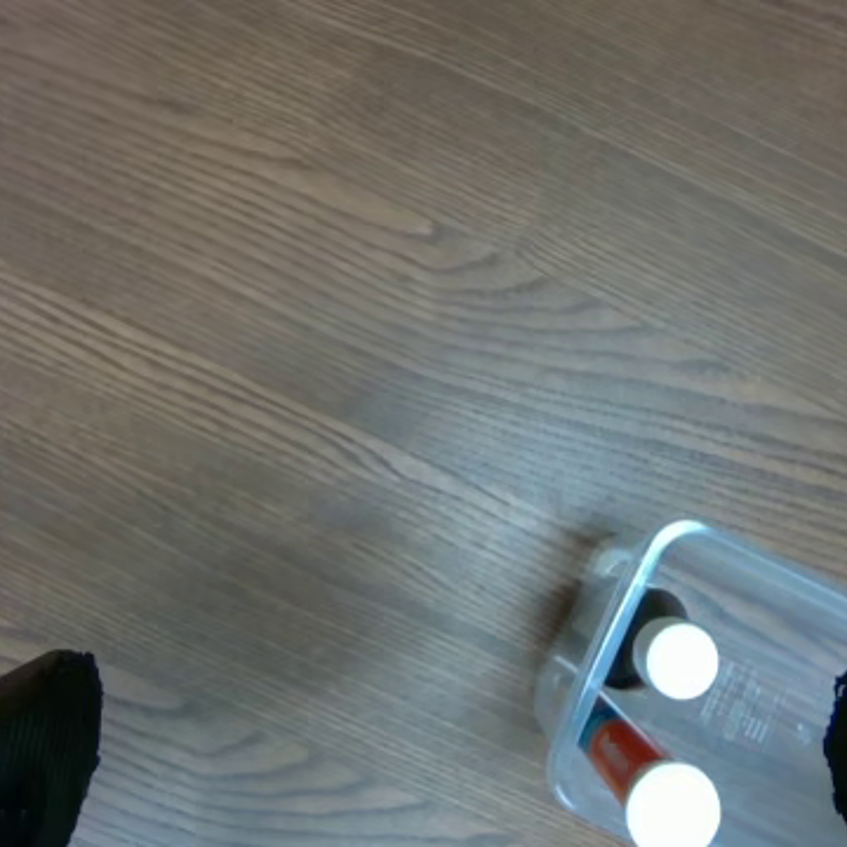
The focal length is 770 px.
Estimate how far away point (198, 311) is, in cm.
40.5
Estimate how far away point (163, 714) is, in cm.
38.4
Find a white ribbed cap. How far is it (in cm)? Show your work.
Location: (676, 798)
Edges: (627, 803), (718, 803)
Size in the image = 718 - 627 = 91 px
Real size: about 3.3 cm
Depth = focal length * real size / size in the image = 770 * 3.3 / 91 = 27.9 cm
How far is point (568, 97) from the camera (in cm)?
44.2
